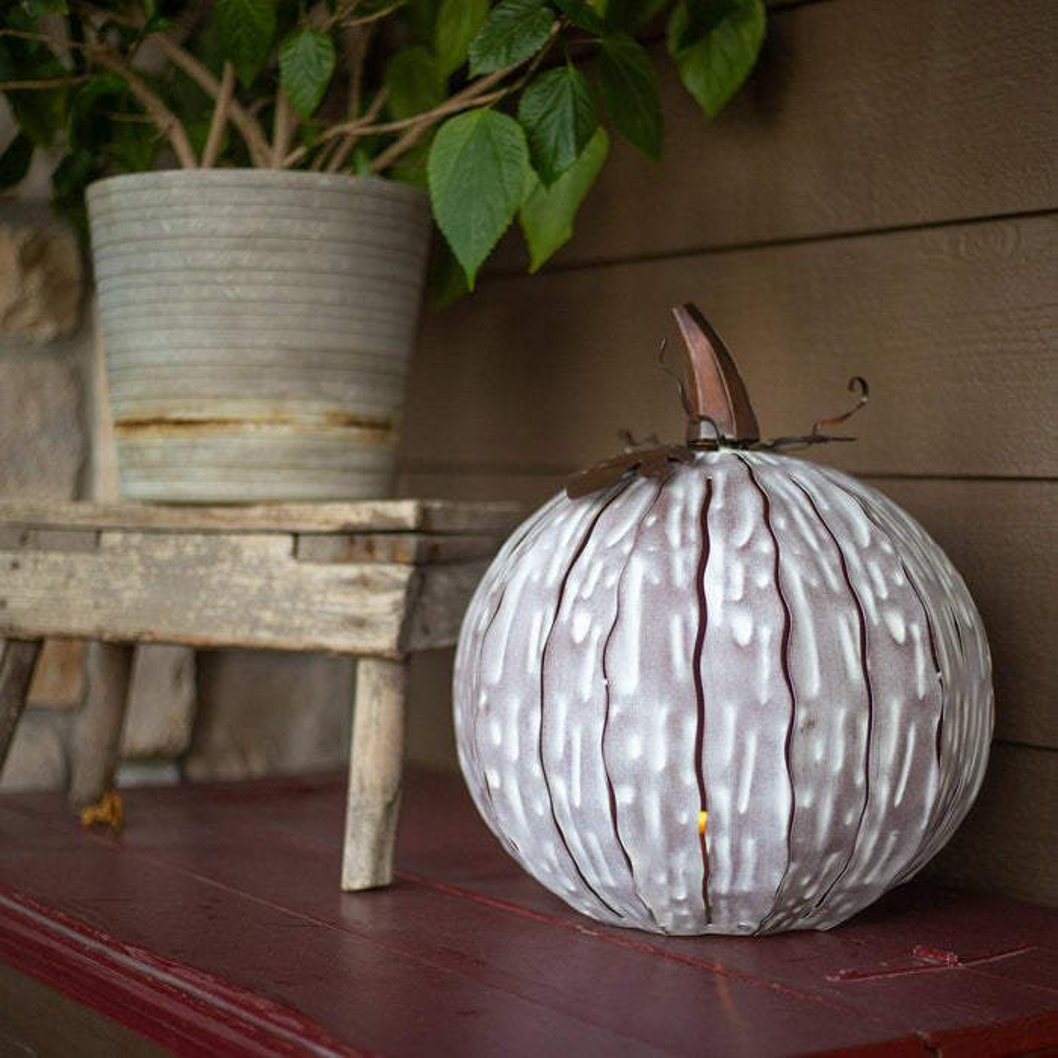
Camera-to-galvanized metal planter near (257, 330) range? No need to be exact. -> 1.4 m.
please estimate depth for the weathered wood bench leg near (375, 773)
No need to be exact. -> 1.4 m.
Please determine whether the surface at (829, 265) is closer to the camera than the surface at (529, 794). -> No.
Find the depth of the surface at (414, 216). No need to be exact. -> 1.5 m.
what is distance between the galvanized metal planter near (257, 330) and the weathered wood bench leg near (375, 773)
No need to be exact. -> 0.3 m.
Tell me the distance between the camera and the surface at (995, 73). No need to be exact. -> 1.4 m.
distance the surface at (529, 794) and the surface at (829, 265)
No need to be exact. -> 0.5 m.
